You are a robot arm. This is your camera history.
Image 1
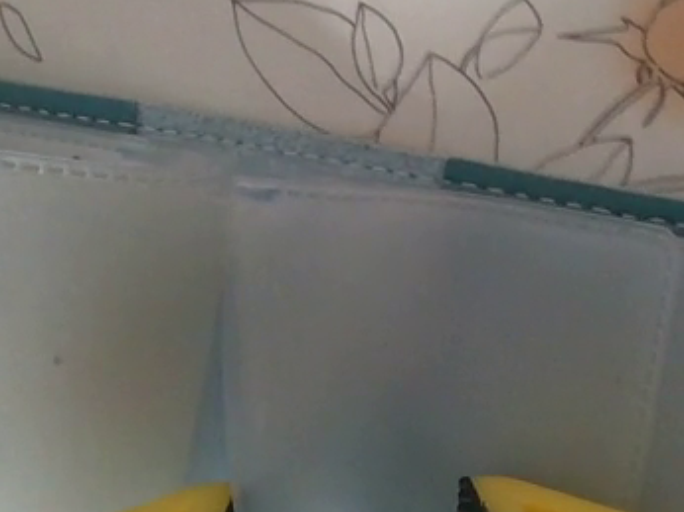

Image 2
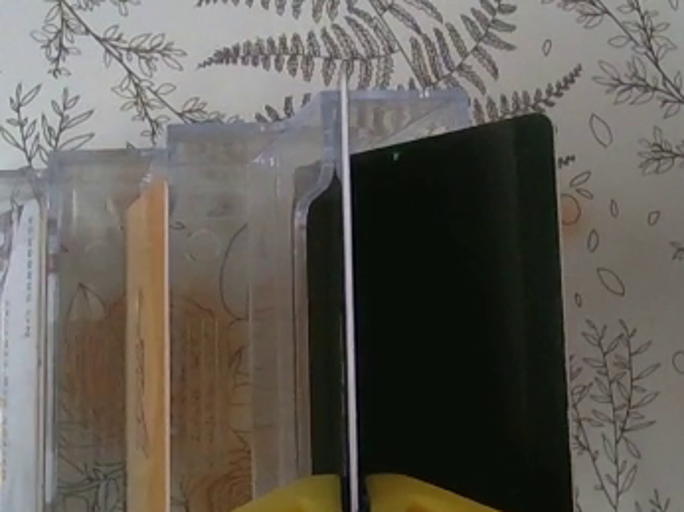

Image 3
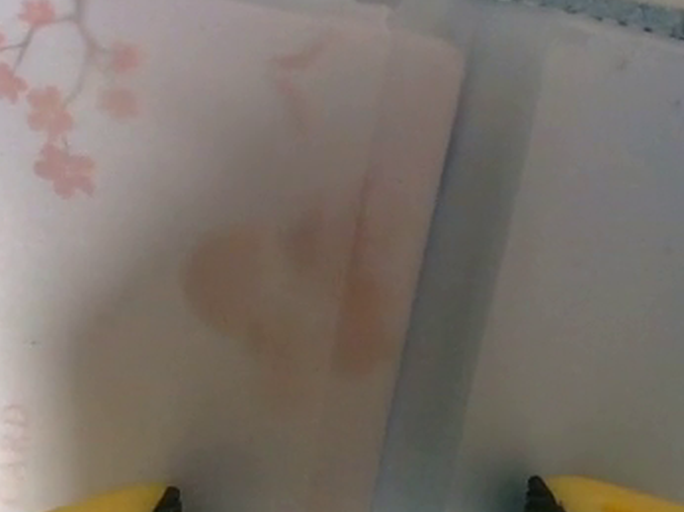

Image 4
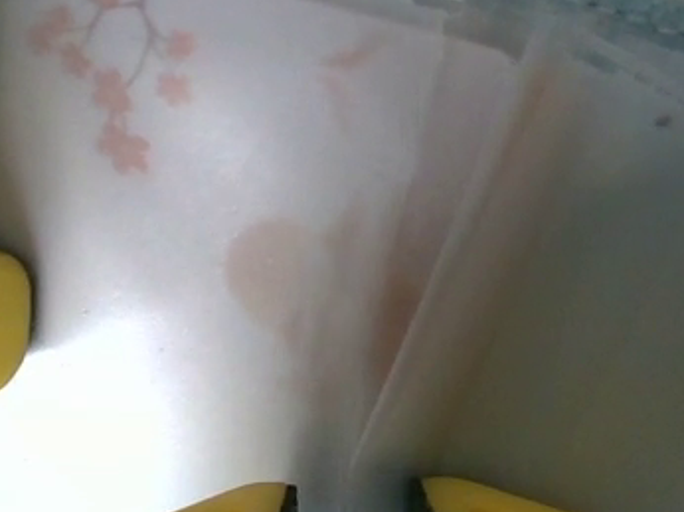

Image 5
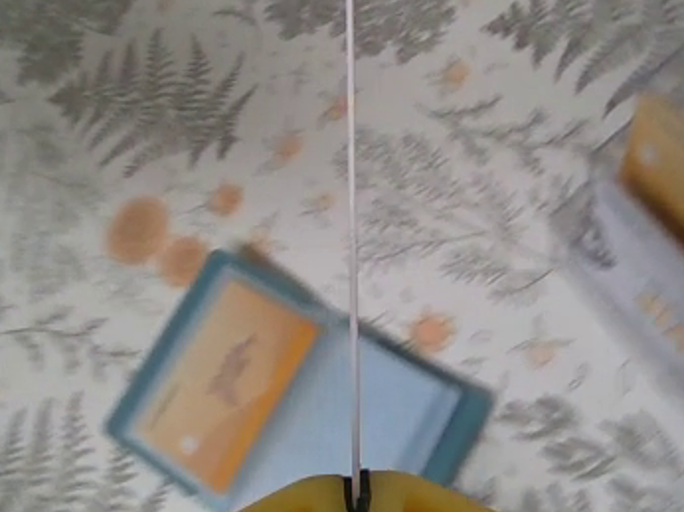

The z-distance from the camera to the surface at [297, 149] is 40.7 centimeters.
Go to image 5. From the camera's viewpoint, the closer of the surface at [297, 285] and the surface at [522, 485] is the surface at [522, 485].
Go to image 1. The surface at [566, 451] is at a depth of 8.8 centimeters.
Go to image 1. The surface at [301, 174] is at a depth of 9.7 centimeters.
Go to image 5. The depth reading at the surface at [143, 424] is 36.6 centimeters.
